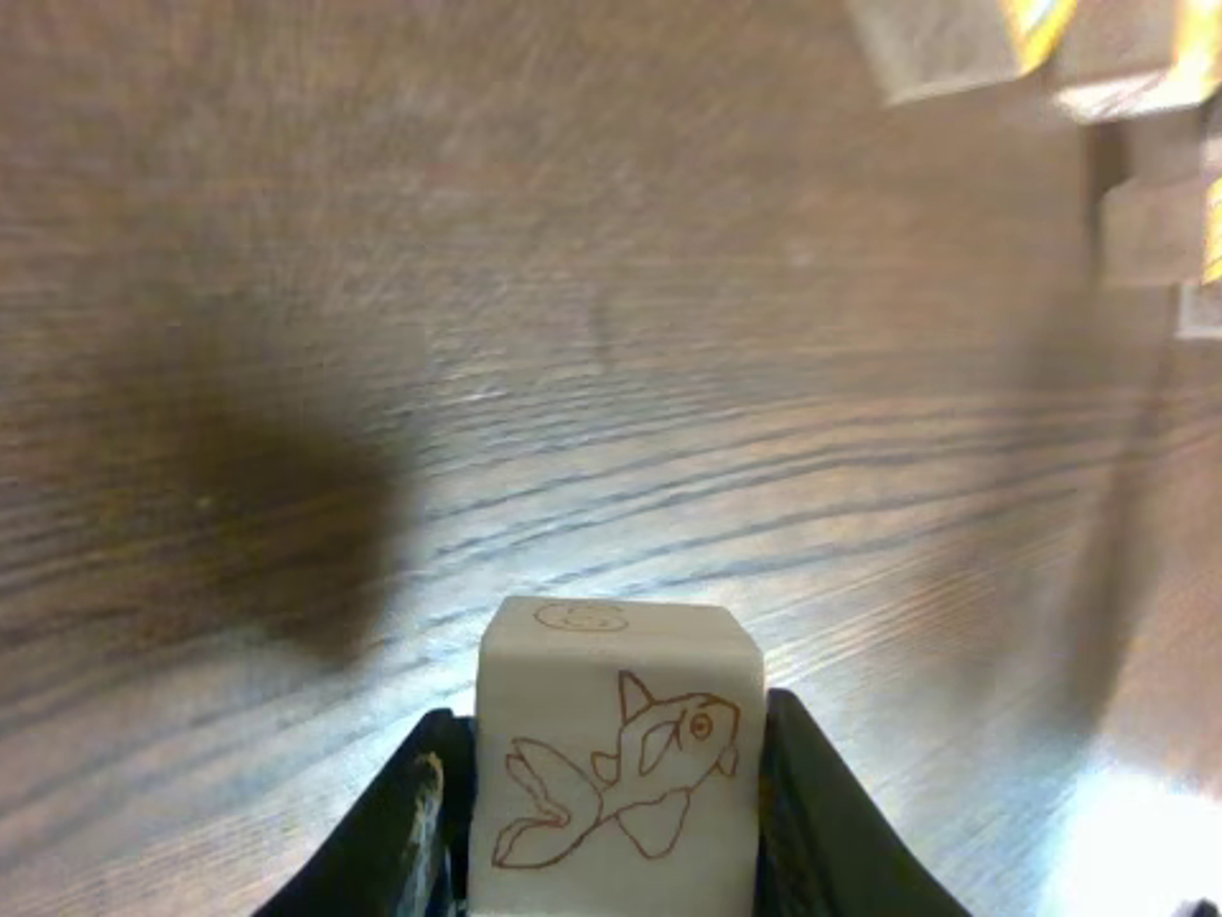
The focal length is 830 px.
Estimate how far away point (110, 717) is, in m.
0.098
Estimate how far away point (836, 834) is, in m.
0.066
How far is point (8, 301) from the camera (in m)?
0.087
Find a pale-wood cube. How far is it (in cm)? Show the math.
Location: (619, 683)
Edge pixels: (476, 754), (756, 766)
Apparent size = √((756 − 476)² + (766 − 754)²) = 280 px
Real size ≈ 2.8 cm
Depth = focal length × real size ÷ apparent size = 830 × 2.8 ÷ 280 = 8.3 cm
